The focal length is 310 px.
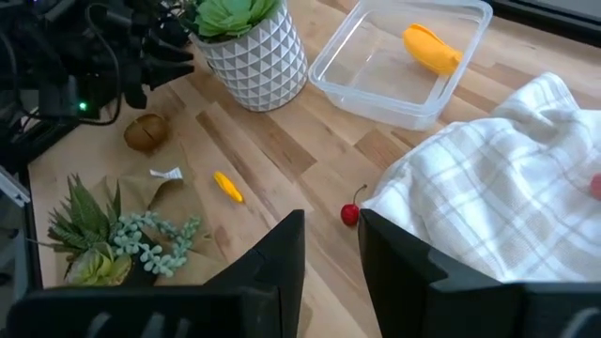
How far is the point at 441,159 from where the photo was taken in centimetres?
30.4

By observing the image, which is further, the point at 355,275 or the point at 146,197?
the point at 146,197

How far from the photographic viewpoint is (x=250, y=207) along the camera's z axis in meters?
0.385

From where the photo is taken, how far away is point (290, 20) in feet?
1.301

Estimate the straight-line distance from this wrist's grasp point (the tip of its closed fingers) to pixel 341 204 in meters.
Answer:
0.244

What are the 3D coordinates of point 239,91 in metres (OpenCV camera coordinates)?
(-0.093, -0.109, 0.428)

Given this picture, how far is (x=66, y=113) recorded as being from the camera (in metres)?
0.429

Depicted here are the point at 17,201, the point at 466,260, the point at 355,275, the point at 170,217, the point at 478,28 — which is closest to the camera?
the point at 466,260

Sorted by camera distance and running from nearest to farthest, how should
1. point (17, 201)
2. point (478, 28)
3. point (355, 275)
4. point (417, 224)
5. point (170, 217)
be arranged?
point (417, 224) → point (355, 275) → point (478, 28) → point (170, 217) → point (17, 201)

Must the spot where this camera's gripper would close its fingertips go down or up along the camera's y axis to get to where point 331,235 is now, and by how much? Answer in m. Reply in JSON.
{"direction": "down", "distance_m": 0.054}

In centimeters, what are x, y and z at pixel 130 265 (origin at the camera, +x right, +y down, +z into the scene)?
(-18.6, 10.1, 31.9)

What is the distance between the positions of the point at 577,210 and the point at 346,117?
0.835 feet

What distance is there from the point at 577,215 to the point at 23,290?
660mm

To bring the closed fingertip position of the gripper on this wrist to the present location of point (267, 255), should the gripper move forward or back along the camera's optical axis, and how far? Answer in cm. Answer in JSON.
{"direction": "back", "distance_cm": 3.9}

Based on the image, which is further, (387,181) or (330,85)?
(330,85)

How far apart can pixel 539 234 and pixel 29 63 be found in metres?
0.605

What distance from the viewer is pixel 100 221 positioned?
1.058 ft

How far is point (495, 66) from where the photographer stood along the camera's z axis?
0.378 meters

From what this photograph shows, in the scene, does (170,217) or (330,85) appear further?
(170,217)

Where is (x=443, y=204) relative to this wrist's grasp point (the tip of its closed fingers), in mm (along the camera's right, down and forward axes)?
(114, 13, 165)

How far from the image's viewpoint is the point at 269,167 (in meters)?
0.406

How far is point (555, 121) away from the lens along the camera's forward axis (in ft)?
0.939

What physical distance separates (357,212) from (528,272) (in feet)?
0.496

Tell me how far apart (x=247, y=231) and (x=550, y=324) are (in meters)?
0.352

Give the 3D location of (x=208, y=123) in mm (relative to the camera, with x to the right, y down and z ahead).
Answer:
(-157, -73, 485)

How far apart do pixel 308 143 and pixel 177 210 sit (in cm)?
19.9

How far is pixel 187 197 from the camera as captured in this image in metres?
0.418
